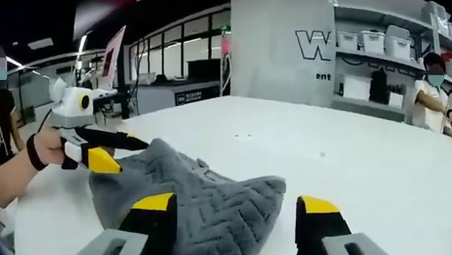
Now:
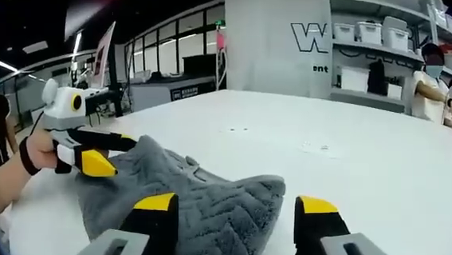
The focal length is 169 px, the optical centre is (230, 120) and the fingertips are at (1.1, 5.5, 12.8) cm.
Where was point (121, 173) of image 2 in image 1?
[134, 171]
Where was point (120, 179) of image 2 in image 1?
[135, 177]
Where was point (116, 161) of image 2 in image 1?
[129, 161]
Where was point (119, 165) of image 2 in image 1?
[132, 164]
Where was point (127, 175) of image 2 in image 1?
[141, 174]
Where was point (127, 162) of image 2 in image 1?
[141, 162]
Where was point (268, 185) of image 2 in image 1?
[271, 184]
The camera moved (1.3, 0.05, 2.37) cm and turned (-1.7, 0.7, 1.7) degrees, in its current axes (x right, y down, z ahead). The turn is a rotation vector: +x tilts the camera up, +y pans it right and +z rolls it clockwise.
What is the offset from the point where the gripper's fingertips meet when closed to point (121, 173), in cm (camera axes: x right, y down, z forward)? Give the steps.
Match in image 1: (134, 171)
Lens distortion: too large to triangulate
Estimated depth ≈ 18.7 cm
Right of the camera ≈ -14.9 cm
Down from the camera ≈ 7.2 cm
From the fingertips = (right, down, depth) - fingertips = (-14.9, 7.2, 18.7) - (1.1, 5.5, 12.8) = (-16.0, 1.7, 5.9) cm
Would the fingertips close on that exact spot? no
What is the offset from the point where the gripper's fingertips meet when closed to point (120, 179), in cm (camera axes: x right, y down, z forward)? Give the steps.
Match in image 1: (135, 177)
Lens distortion: too large to triangulate
Estimated depth ≈ 17.6 cm
Right of the camera ≈ -14.3 cm
Down from the camera ≈ 7.7 cm
From the fingertips = (right, down, depth) - fingertips = (-14.3, 7.7, 17.6) - (1.1, 5.5, 12.8) = (-15.4, 2.2, 4.8) cm
Would the fingertips close on that exact spot? no
